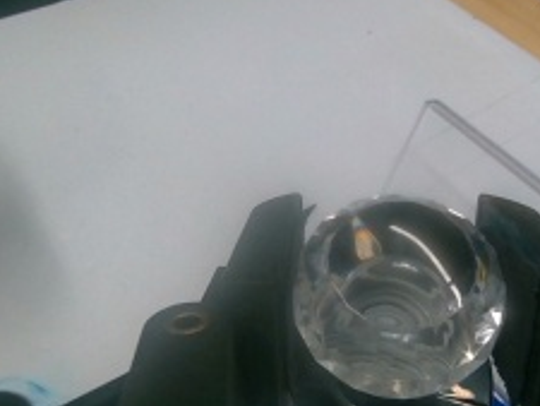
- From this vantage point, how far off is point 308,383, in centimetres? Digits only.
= 9.2
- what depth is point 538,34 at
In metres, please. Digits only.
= 0.409
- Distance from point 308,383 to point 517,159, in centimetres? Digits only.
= 26.4
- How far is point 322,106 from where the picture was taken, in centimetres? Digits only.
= 34.4
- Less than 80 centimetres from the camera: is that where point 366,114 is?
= Yes
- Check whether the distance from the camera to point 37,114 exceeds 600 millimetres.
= No
